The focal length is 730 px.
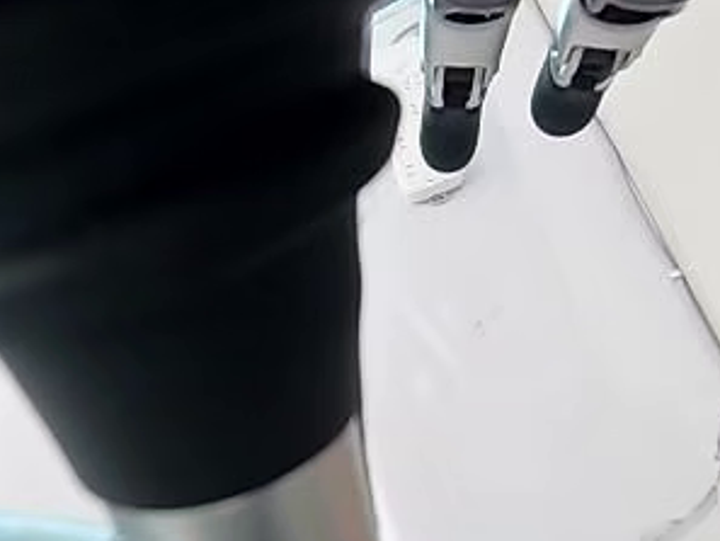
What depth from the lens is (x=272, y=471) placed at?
0.214ft

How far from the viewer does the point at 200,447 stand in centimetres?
6.1

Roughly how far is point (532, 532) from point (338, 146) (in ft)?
2.149

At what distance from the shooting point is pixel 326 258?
66mm

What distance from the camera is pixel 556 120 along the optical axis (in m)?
0.185

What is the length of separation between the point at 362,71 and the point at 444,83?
10.6 centimetres

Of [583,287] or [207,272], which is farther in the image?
[583,287]

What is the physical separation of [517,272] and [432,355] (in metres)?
0.117

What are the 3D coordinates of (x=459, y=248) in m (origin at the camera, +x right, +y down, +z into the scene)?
(0.102, -0.022, 0.778)

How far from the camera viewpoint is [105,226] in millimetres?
51

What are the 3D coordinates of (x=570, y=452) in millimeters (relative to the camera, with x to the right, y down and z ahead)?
(186, 162, 667)

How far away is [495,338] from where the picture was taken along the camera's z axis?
0.729 meters

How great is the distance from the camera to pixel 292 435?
0.215 feet

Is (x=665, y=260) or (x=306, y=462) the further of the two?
(x=665, y=260)

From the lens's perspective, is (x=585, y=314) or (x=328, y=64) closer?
(x=328, y=64)

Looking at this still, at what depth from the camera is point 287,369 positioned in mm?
63

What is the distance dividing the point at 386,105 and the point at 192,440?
0.035 m

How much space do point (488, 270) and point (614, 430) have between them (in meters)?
0.193

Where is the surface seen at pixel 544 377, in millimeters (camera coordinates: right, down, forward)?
(170, 100, 698)

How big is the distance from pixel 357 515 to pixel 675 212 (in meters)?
0.655

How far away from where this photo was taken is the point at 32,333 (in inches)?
2.08
